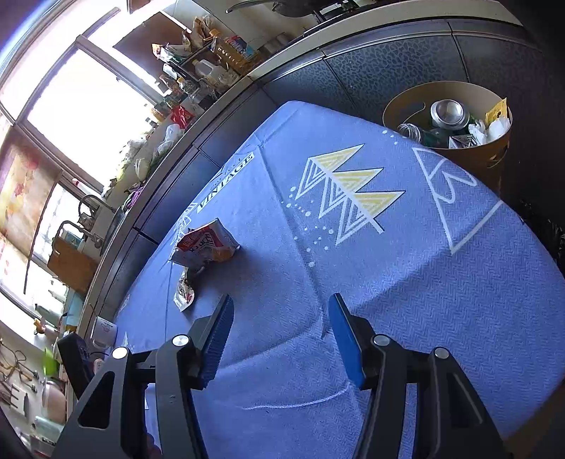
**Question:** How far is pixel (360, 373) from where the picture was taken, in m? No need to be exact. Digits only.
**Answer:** 0.07

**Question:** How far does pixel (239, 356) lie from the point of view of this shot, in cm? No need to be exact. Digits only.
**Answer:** 19

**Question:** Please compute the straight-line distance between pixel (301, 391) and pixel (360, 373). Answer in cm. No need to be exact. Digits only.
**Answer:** 9

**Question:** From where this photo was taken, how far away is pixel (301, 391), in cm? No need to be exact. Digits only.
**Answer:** 13

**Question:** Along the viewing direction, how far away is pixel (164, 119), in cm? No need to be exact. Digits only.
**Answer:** 99

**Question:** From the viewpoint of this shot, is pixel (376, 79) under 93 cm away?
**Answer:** Yes.

